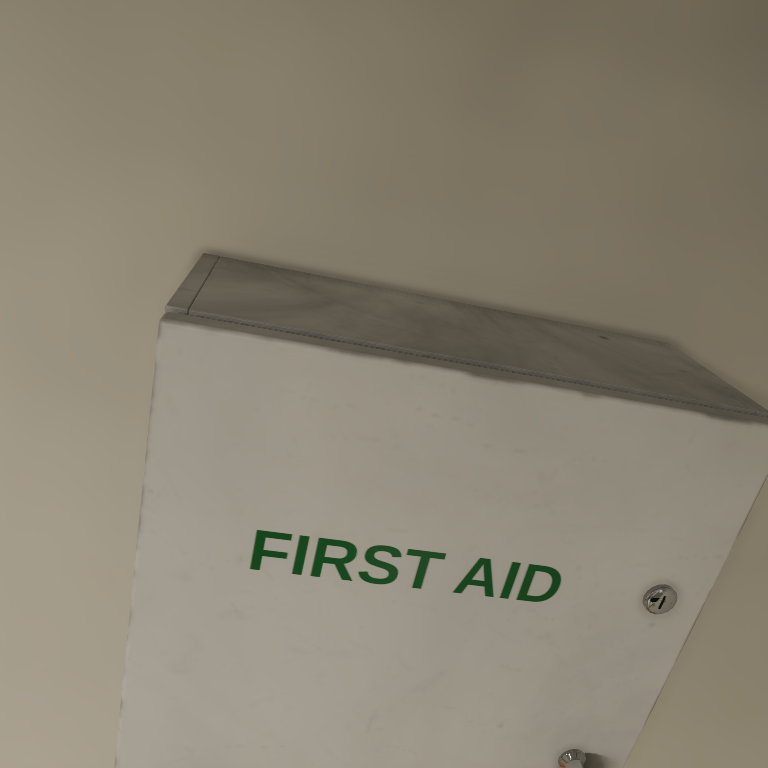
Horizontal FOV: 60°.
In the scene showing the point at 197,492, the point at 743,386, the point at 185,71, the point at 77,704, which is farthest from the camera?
the point at 77,704

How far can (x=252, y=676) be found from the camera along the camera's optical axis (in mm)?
421

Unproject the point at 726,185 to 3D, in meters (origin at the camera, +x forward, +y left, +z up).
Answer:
(0.481, -0.246, 0.143)

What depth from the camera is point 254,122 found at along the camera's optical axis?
435 mm

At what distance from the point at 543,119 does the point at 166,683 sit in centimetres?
43.9

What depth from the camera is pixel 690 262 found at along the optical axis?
0.501 metres

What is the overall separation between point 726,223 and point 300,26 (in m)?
0.330

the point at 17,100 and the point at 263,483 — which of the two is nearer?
the point at 263,483

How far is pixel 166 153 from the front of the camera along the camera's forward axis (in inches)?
17.19

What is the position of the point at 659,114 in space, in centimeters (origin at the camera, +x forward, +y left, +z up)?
(45.7, -18.8, 18.4)

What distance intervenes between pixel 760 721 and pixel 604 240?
0.565 meters

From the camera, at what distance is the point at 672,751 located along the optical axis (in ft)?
2.344

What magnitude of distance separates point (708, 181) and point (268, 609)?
1.373 feet

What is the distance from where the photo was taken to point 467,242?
0.479 m

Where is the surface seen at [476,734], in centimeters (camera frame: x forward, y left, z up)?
(46.1, -6.4, -24.1)

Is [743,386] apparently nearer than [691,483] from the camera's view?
No

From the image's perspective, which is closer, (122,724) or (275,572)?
(275,572)

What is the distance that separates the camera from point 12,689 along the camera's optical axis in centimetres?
59.6

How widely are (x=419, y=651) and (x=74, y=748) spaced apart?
41.2 cm

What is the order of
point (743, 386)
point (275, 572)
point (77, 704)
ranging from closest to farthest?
point (275, 572) → point (743, 386) → point (77, 704)

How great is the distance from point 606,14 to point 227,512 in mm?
389

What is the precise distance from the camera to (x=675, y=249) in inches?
19.53

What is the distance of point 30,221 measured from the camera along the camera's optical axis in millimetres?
445
